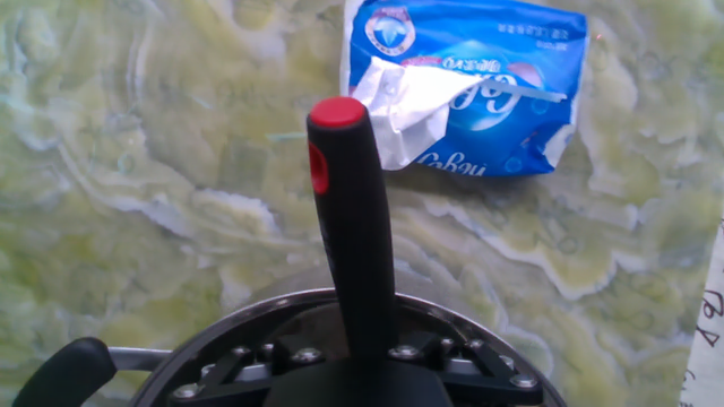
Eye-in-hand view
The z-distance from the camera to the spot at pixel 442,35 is 30.9 cm.
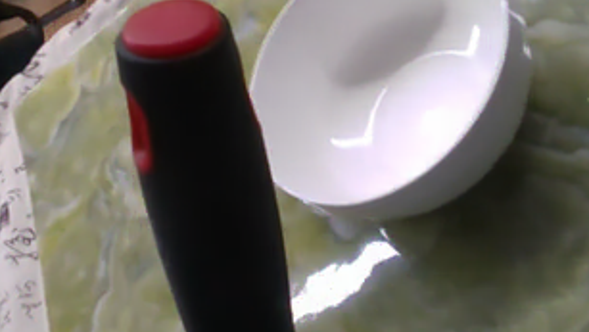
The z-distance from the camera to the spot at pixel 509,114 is 47.3 cm.
